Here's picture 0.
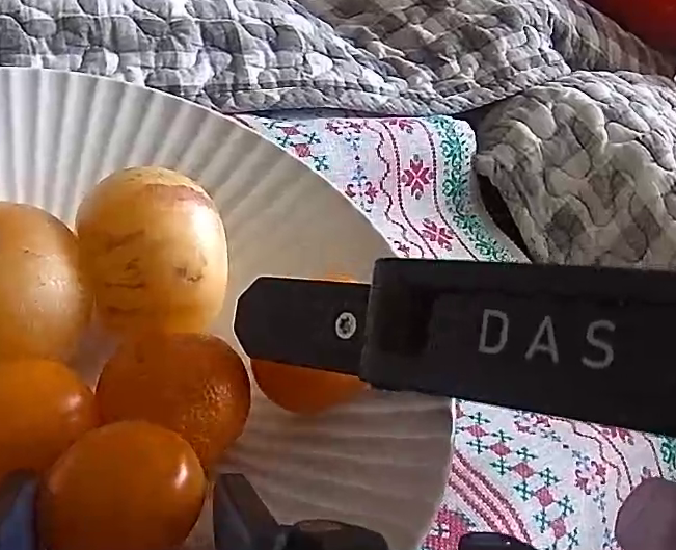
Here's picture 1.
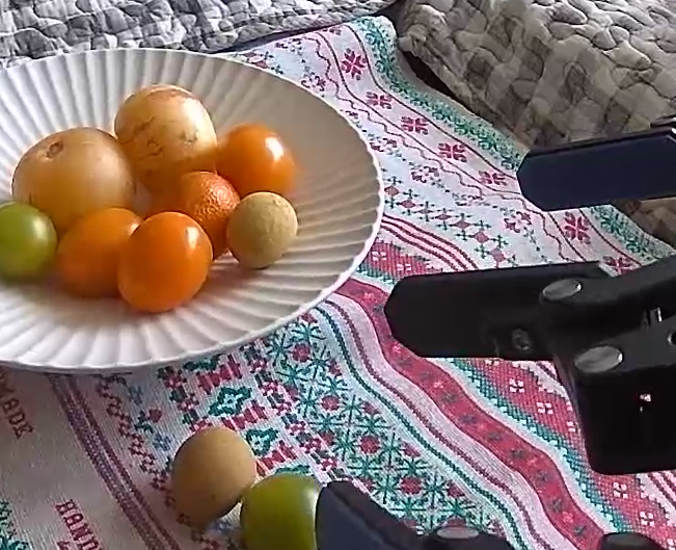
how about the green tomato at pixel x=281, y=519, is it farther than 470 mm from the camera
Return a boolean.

False

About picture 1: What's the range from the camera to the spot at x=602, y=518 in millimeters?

251 mm.

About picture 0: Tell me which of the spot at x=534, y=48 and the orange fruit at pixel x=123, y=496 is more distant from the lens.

The spot at x=534, y=48.

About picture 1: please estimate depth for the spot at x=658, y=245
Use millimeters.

363 mm.

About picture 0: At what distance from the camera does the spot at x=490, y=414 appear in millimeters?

266 mm.

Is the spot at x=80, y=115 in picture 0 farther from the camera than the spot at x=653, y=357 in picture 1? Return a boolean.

True

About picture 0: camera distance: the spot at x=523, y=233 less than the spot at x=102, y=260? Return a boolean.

False

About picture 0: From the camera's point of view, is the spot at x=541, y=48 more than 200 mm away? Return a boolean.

True

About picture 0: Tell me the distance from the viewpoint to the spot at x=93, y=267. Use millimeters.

187 mm.

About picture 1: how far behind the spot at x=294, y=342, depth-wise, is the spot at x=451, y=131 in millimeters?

144 mm.

